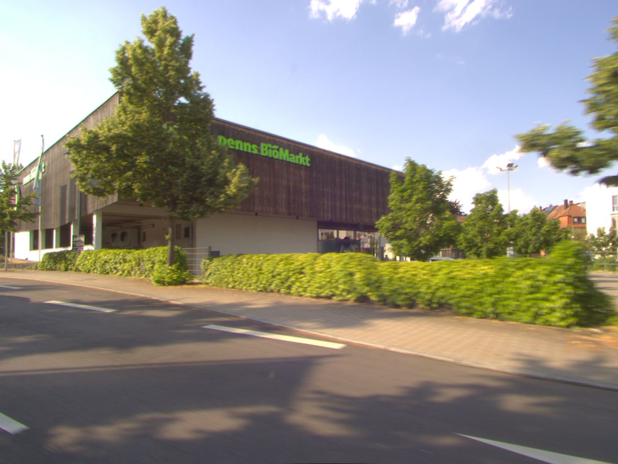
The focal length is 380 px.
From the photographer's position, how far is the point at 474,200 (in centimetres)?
2514

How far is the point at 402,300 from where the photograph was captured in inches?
312

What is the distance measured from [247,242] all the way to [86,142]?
19.0 meters

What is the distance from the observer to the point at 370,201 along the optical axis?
34749 millimetres

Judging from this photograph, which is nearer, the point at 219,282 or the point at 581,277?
the point at 581,277

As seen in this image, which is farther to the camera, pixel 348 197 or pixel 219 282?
pixel 348 197

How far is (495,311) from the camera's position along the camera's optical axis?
6.86 meters

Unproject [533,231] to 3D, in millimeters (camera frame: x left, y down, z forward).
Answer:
(-18945, -7, 30997)

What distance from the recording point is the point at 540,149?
537 centimetres

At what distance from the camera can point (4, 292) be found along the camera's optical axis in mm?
12094

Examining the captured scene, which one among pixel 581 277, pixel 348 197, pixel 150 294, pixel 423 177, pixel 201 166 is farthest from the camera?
pixel 348 197

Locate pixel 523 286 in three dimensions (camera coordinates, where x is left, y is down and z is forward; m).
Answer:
(-3.75, 0.92, 6.42)

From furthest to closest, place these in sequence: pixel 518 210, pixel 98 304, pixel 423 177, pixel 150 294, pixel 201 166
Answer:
pixel 518 210 → pixel 423 177 → pixel 201 166 → pixel 150 294 → pixel 98 304

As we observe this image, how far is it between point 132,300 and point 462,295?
8.26 metres

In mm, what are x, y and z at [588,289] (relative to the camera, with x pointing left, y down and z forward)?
(-4663, 922, 6094)

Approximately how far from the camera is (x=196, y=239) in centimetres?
2691

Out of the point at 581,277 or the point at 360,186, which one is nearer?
the point at 581,277

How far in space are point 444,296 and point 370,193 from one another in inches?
1102

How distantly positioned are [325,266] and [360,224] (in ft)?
98.9

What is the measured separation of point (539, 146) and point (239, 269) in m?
8.86

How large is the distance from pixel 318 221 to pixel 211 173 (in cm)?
2382

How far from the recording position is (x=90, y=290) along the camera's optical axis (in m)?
12.4

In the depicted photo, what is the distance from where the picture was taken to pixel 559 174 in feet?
19.5
